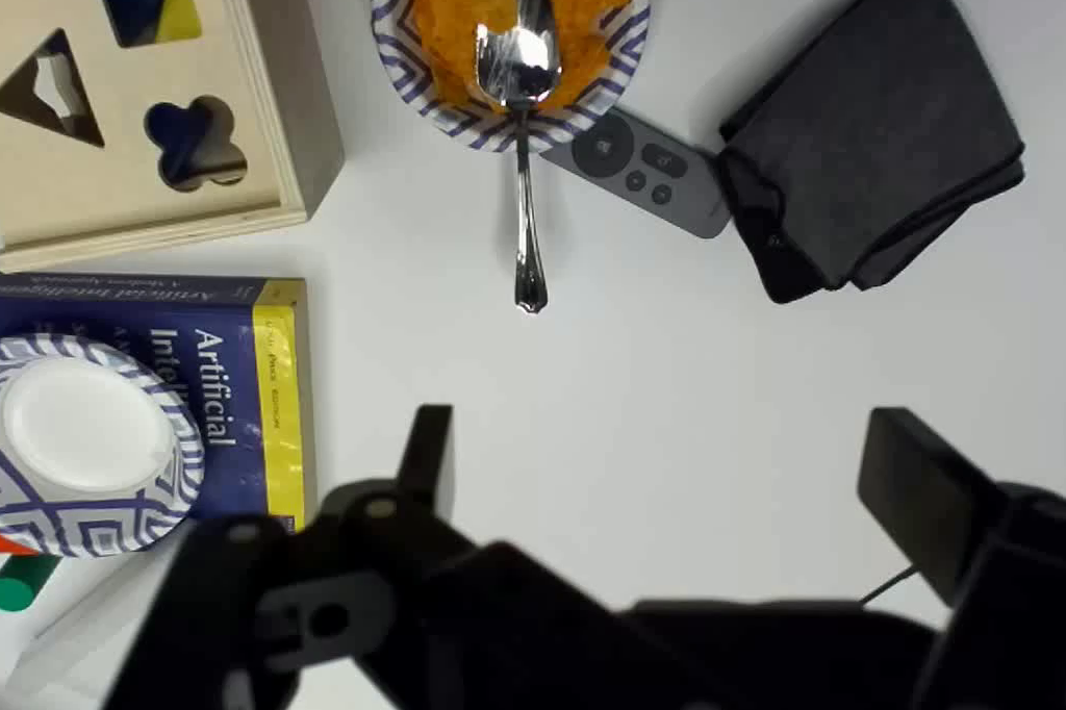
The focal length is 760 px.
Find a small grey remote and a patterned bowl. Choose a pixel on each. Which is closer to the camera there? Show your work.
Small grey remote: pixel (651, 175), depth: about 48.1 cm
Patterned bowl: pixel (396, 48), depth: about 41.1 cm
Compare the depths: 41.1 < 48.1
Answer: patterned bowl
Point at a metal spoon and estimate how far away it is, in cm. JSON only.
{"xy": [526, 219], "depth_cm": 45.5}
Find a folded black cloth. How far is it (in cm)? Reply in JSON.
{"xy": [891, 126], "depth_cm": 47.0}
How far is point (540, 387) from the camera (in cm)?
54.8
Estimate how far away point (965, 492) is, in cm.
12.6
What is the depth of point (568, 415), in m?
0.560
